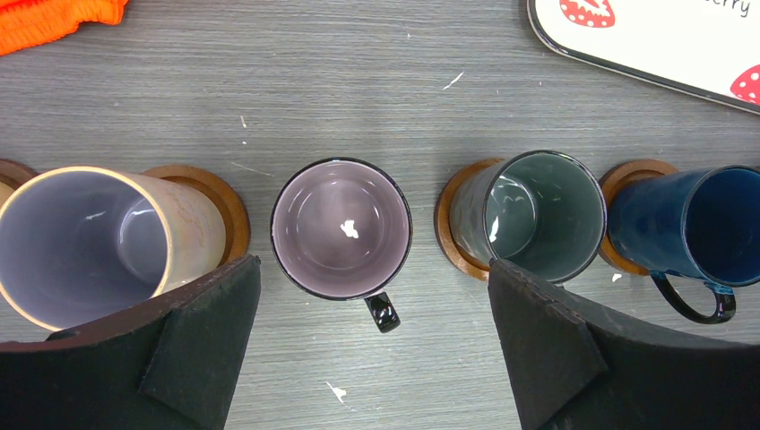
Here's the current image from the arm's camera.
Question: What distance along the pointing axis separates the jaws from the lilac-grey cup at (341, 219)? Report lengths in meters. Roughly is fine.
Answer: Approximately 0.13 m.

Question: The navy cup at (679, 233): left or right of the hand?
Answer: The navy cup at (679, 233)? right.

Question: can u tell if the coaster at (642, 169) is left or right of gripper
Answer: Pretty sure it's right.

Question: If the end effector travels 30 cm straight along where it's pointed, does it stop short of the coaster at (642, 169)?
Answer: no

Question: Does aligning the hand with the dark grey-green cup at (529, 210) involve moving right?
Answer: yes

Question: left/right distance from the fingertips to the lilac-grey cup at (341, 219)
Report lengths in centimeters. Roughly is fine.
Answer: About 3 cm to the left, I think.

